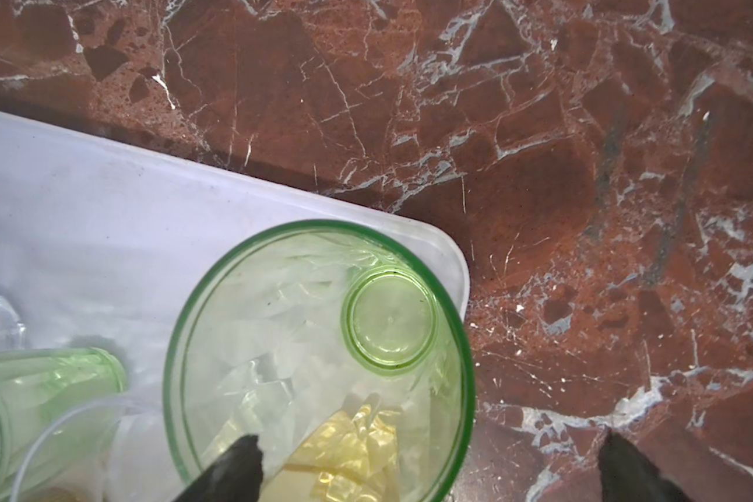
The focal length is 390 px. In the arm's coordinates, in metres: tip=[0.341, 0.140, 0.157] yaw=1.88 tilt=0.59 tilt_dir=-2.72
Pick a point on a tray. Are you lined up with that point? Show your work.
Tray: at (73, 223)
Where the gripper would land: (431, 439)
Offset right in the picture ≈ -0.246 m
Offset up in the picture ≈ 0.072 m
Picture right, in the arm's axes = (cos(yaw), sin(yaw)) = (cos(1.88), sin(1.88)) = (-0.304, 0.953)
Picture up, in the arm's axes = (-sin(yaw), cos(yaw)) = (-0.953, -0.304)
Move = offset right × picture right + offset up × picture up = -0.246 × (-0.304, 0.953) + 0.072 × (-0.953, -0.304) = (0.006, -0.256) m
Target = tip + move = (0.341, 0.140) + (0.006, -0.256) = (0.347, -0.116) m
Distance to move = √(0.006² + (-0.256)²) = 0.256 m
Lined up (within 0.02 m)? 0.256 ≥ 0.02, so no
